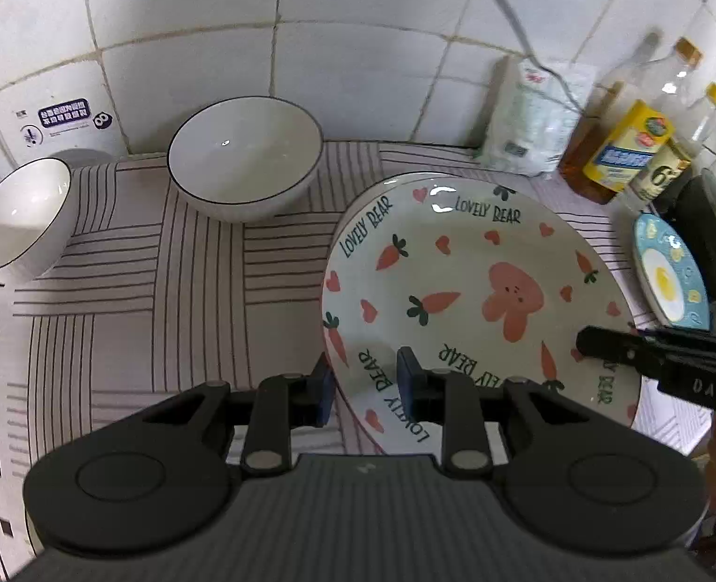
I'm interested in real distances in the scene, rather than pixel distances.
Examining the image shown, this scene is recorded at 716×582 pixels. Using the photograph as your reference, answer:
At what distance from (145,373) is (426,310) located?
0.646 ft

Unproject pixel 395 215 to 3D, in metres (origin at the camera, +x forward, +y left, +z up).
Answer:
(0.193, -0.021, 0.042)

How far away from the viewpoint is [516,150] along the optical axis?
1.049 ft

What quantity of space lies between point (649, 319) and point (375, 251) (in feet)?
1.271

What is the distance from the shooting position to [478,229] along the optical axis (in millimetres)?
209

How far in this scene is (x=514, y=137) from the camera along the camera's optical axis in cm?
30.9

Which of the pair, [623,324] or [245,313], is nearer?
[623,324]

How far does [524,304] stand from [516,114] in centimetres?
21.2

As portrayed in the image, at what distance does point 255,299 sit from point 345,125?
20.1cm

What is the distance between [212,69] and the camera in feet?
0.775

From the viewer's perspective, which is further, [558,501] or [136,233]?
[136,233]

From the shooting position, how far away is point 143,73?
21.5 cm

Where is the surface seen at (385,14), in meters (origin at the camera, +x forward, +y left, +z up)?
(0.220, -0.022, 0.224)

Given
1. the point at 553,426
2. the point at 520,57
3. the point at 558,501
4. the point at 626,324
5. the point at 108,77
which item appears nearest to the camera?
the point at 558,501

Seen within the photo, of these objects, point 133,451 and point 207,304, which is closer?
point 133,451

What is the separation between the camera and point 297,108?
0.261m

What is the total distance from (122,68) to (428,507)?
0.342 metres

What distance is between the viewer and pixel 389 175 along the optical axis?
0.327 metres

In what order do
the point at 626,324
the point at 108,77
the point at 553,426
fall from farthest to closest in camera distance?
the point at 108,77, the point at 626,324, the point at 553,426

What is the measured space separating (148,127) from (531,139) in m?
0.382

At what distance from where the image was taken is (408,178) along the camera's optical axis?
0.196 m

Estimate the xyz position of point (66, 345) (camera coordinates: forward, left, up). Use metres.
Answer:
(0.204, 0.230, -0.046)

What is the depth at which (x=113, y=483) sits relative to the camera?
0.046m
